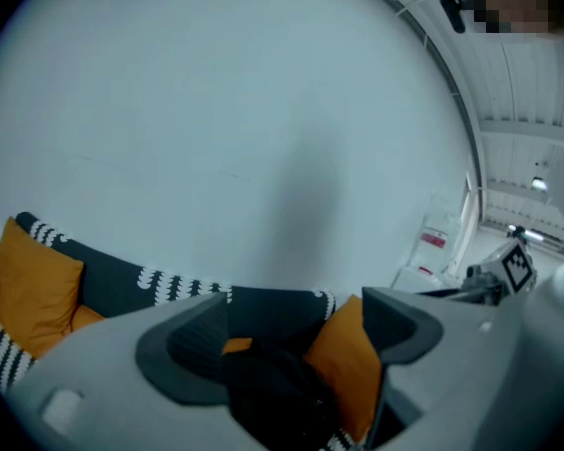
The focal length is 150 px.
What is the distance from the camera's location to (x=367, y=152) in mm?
553

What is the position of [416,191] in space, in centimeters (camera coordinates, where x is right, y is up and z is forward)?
(85.0, 21.1, 74.3)

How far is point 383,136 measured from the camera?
1.828 ft

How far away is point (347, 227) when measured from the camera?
24.40 inches

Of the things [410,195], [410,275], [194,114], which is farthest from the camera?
[410,275]

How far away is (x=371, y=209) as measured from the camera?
0.641m

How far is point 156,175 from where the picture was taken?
1.161ft

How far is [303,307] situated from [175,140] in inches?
29.39

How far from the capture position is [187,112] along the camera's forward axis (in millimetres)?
331

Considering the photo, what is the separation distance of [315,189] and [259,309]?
48.5 cm

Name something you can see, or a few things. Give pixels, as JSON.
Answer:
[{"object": "backpack", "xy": [277, 395]}]

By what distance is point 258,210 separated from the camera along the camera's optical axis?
1.579 ft

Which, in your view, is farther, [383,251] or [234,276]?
[383,251]

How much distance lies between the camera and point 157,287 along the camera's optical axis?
38.6cm

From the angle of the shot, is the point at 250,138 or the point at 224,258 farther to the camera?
the point at 224,258

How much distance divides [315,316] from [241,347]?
331mm

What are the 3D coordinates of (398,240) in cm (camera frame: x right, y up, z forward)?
(72.1, -9.9, 79.1)

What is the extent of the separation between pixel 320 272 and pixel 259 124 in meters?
0.614
